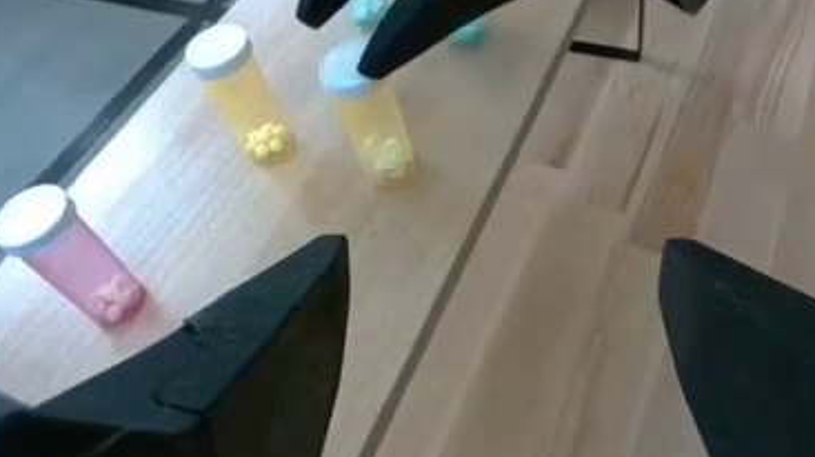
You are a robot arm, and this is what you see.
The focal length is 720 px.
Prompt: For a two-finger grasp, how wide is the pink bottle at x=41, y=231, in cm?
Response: 2.3

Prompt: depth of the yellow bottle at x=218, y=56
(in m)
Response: 0.291

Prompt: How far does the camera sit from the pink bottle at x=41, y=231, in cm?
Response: 24.3

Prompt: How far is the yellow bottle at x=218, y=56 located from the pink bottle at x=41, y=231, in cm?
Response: 9.3

